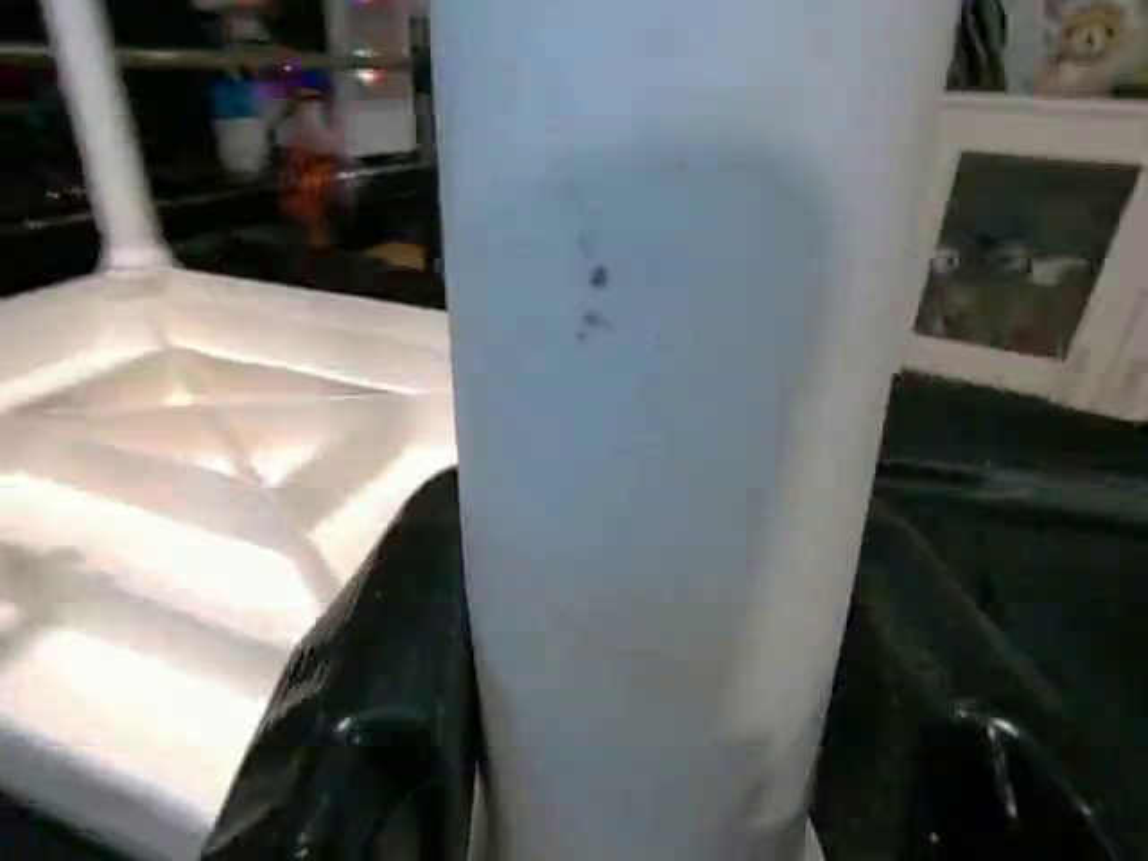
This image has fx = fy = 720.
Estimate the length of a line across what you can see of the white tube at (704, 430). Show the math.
Real span ~ 3.6 cm
Opposite edges: (460, 430), (879, 430)
Span in the image = 879 - 460 = 419 px
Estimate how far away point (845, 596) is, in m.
0.067
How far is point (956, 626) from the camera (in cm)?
6.3
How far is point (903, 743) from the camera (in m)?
0.061
